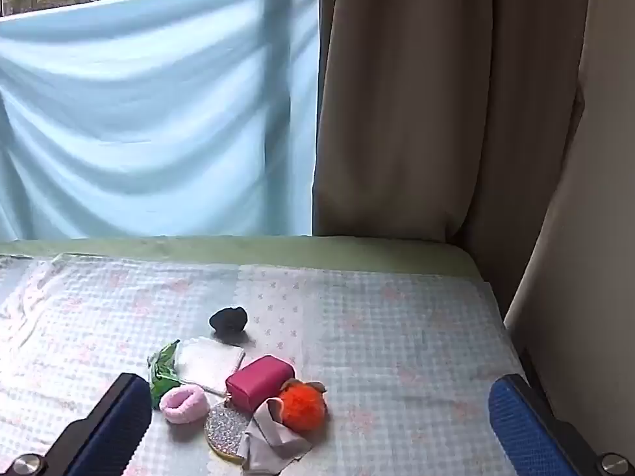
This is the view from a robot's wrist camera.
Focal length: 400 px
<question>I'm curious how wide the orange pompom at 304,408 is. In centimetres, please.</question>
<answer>6.6 cm.</answer>
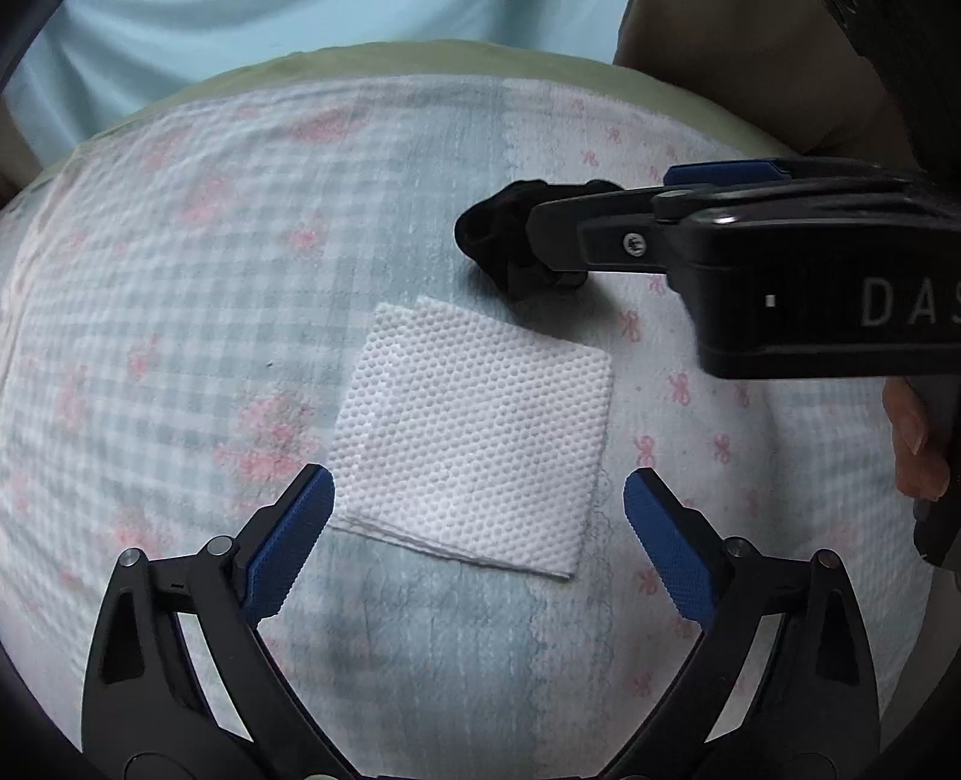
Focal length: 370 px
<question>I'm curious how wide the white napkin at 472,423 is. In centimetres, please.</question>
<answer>10.8 cm.</answer>
